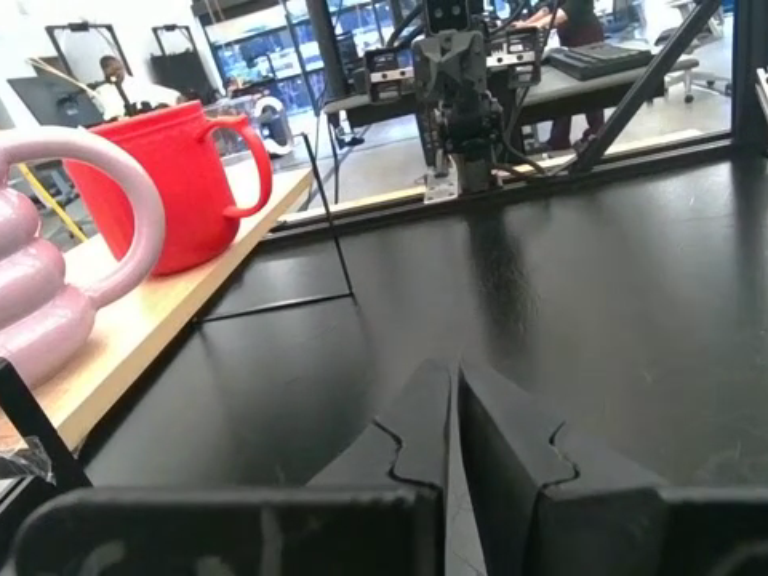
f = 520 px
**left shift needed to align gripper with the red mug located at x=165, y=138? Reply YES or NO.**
YES

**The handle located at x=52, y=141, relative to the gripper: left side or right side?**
left

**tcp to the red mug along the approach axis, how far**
about 20cm

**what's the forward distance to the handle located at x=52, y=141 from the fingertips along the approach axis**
about 14cm

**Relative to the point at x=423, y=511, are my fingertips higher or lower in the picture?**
higher

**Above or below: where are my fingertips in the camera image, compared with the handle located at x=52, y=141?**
below

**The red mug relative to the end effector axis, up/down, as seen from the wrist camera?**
4cm up

